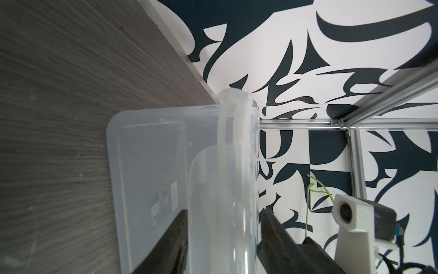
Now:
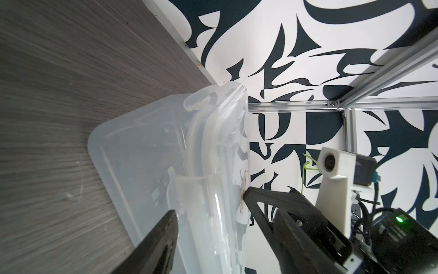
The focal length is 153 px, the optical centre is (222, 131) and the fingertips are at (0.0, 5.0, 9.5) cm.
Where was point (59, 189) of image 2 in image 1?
out of view
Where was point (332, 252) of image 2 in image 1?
out of view
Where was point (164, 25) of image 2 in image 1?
[166, 36]
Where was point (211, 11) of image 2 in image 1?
[217, 23]
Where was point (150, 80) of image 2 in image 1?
[145, 94]
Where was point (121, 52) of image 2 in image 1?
[111, 61]
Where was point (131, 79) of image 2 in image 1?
[121, 93]
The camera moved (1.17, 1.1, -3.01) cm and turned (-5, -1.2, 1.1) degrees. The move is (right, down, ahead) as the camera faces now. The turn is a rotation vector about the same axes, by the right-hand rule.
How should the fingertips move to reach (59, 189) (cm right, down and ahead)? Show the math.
In image 1: out of view, so can't triangulate
Estimated depth ~ 10.3 cm
Right of the camera ~ -11.0 cm
Down from the camera ~ 3.7 cm
From the fingertips = (right, down, depth) - fingertips = (-11.0, 3.7, 10.3) - (0.0, 5.0, 9.5) = (-11.0, -1.3, 0.8) cm
Between the fingers? no
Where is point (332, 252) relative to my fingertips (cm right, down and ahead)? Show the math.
In image 1: out of view, so can't triangulate
Estimated depth ~ 15.0 cm
Right of the camera ~ 10.7 cm
Down from the camera ~ 11.1 cm
From the fingertips = (right, down, depth) - fingertips = (10.7, 11.1, 15.0) - (0.0, 5.0, 9.5) = (10.7, 6.1, 5.5) cm
Between the fingers? no
